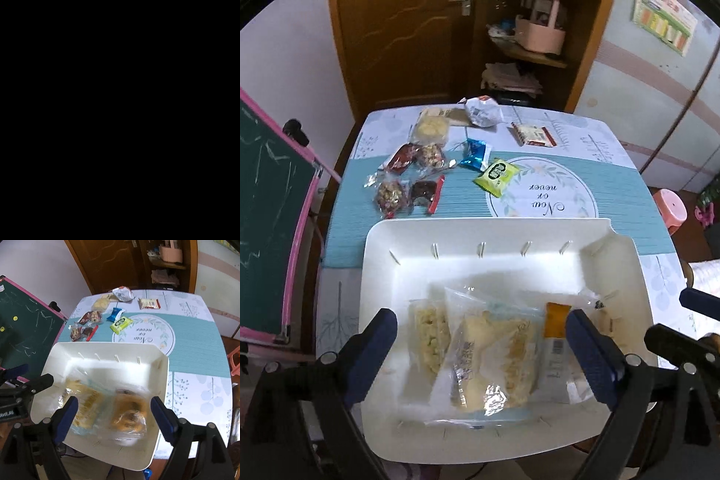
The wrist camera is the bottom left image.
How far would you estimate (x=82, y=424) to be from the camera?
0.222m

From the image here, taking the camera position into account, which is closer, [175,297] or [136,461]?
[136,461]

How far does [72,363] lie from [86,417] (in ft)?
0.637

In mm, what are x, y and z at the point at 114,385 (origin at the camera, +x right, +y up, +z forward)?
(-15, -66, 290)

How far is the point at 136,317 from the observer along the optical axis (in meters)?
0.391

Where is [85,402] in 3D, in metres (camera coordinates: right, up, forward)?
(-0.081, -0.100, 0.245)

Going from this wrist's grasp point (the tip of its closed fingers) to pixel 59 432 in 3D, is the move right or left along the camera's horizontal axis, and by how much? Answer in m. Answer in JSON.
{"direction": "left", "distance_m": 0.040}

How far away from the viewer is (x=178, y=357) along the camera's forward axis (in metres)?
0.286

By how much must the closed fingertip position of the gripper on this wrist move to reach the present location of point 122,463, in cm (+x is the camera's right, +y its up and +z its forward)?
(1.2, -13.6, 0.9)

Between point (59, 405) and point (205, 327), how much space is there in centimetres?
56.3

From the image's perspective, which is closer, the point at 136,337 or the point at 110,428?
the point at 110,428

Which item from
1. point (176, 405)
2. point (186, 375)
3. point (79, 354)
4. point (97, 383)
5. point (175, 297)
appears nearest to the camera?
point (176, 405)

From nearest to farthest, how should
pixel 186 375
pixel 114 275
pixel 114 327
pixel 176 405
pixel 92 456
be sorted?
pixel 92 456 < pixel 176 405 < pixel 186 375 < pixel 114 327 < pixel 114 275

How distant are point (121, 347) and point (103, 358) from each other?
0.281ft

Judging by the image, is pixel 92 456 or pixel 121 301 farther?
pixel 121 301

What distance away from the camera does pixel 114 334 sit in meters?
0.371

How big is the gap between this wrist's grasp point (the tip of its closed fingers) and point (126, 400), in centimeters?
8.7

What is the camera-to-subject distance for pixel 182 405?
0.227m

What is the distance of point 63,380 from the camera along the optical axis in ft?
1.086

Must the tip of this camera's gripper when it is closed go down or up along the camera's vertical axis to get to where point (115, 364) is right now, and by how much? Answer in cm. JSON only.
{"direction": "up", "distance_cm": 3.1}

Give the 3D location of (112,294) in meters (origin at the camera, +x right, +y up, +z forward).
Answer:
(-0.031, 0.317, 0.484)

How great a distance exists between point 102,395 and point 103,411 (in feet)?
0.134

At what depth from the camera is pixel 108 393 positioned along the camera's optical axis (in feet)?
0.925

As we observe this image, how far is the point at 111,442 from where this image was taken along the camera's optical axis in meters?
0.220

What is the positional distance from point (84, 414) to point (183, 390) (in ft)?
0.814

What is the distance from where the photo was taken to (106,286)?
1.414m

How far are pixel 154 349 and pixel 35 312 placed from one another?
2.360ft
